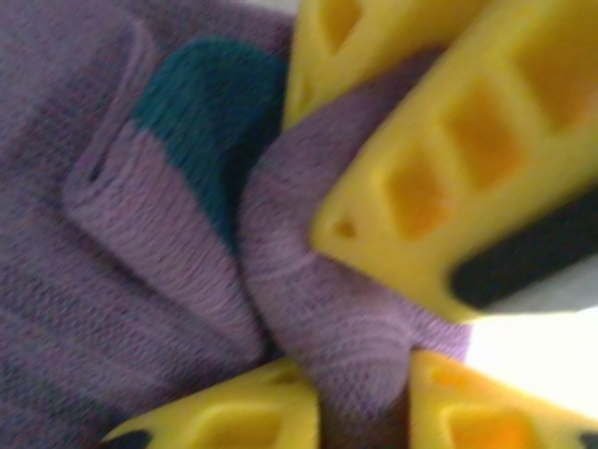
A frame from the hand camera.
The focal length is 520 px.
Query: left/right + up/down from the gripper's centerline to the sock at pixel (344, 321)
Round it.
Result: left: 0 centimeters, up: 2 centimeters
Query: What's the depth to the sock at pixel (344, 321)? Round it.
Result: 7 centimeters
